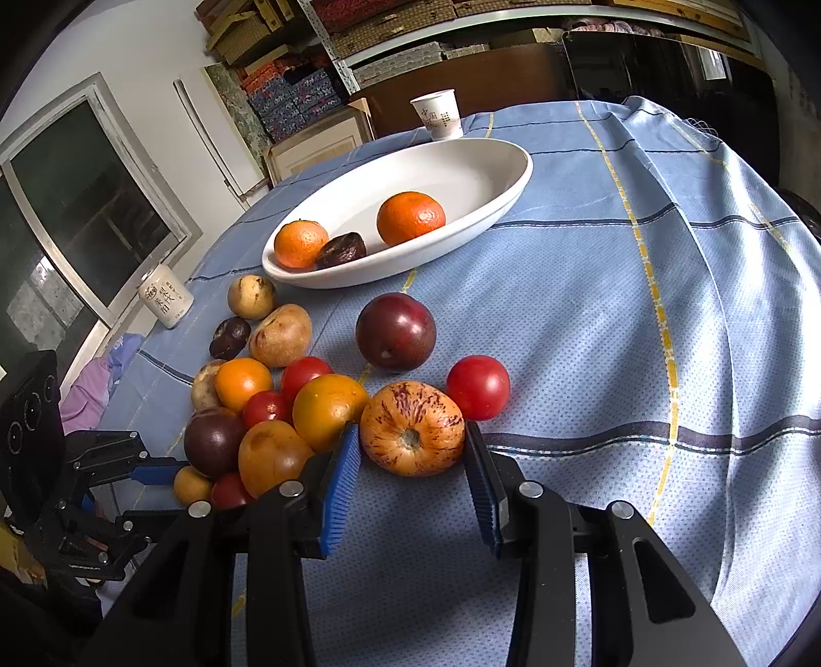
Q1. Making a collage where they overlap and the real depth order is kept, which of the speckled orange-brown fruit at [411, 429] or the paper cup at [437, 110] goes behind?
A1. the paper cup

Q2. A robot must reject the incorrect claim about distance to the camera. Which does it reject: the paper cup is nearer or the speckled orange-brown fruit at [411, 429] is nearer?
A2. the paper cup is nearer

